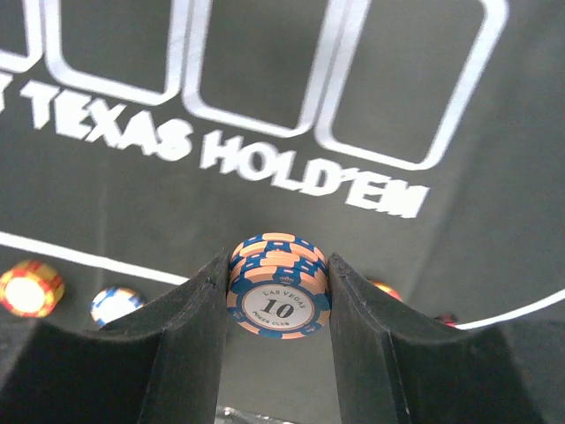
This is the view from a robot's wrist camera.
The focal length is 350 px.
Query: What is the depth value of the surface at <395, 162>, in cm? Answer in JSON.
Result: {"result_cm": 20.8}
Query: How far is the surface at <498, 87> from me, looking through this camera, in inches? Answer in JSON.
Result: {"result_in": 7.4}
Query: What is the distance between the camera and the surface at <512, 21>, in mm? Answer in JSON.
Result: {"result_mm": 173}
